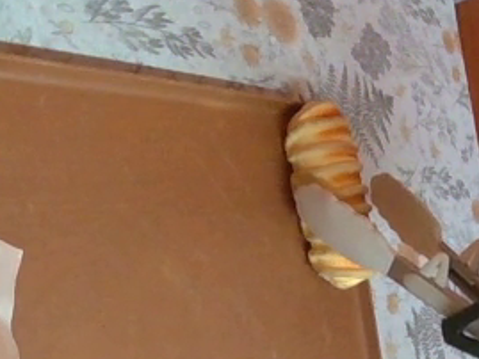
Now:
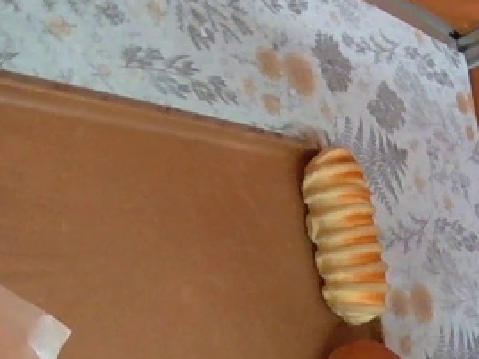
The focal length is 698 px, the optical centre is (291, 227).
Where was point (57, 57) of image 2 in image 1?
[13, 15]
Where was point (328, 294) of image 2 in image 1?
[315, 258]
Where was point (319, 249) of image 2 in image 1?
[304, 212]
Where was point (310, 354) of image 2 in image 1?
[297, 322]
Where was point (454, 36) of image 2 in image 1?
out of view
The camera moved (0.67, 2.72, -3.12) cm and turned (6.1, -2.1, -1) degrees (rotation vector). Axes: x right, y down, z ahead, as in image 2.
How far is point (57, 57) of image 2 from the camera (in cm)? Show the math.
Same point in image 1: (13, 15)
Lens distortion: small
Without the rotation = (13, 15) rotated by (-6.1, 2.1, 1) degrees = (52, 92)
Disparity in y = 92 - 57 = 35 px
Pixels from centre = 92 - 227 = -135 px
Depth = (focal length * move down - pixels from centre * move ahead) / disparity = (698 * 2.72 - (-135) * (-3.12)) / 35 = (1898.56 - 421.2) / 35 = 1477.36 / 35 = 42.2 cm
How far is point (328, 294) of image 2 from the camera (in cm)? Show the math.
Same point in image 1: (315, 258)
Lens distortion: small
Without the rotation = (315, 258) rotated by (-6.1, 2.1, 1) degrees = (340, 334)
Disparity in y = 334 - 294 = 40 px
Pixels from centre = 334 - 227 = 107 px
Depth = (focal length * move down - pixels from centre * move ahead) / disparity = (698 * 2.72 - 107 * (-3.12)) / 40 = (1898.56 - (-333.84)) / 40 = 2232.4 / 40 = 55.8 cm
